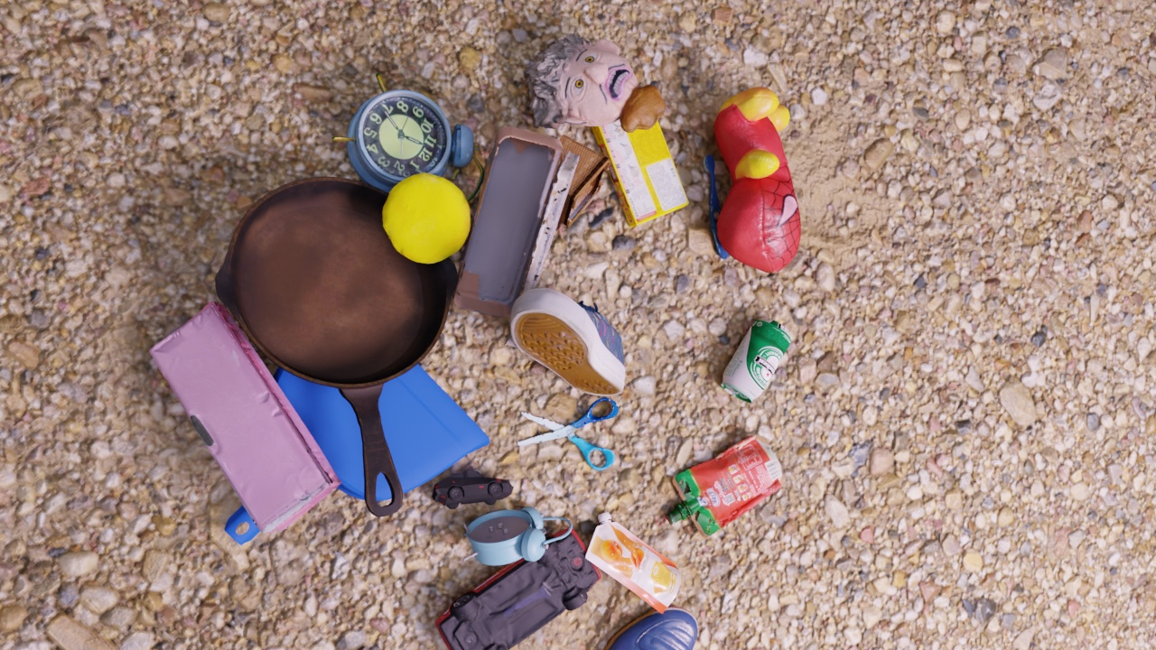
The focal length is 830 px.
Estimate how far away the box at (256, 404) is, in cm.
83.6
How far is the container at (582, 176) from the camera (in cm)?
94.4
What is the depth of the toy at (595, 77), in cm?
94.4
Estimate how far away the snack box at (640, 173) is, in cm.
100.6
